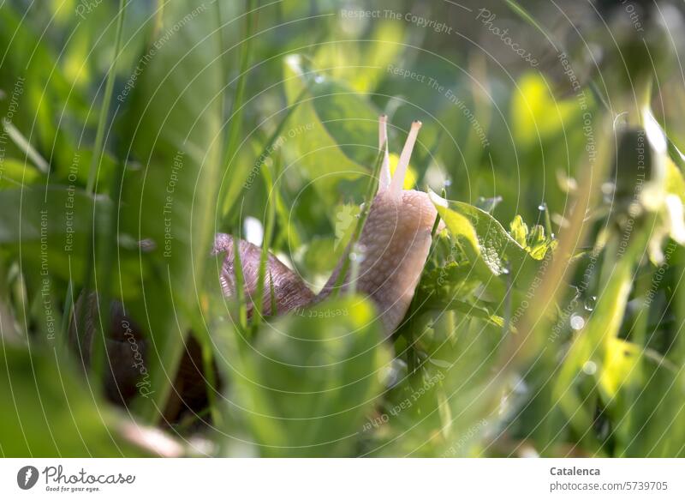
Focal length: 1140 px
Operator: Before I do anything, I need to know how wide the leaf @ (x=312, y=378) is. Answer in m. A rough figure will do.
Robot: Somewhere near 0.02 m.
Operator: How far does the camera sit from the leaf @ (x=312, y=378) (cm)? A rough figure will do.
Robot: The leaf @ (x=312, y=378) sits about 20 cm away.
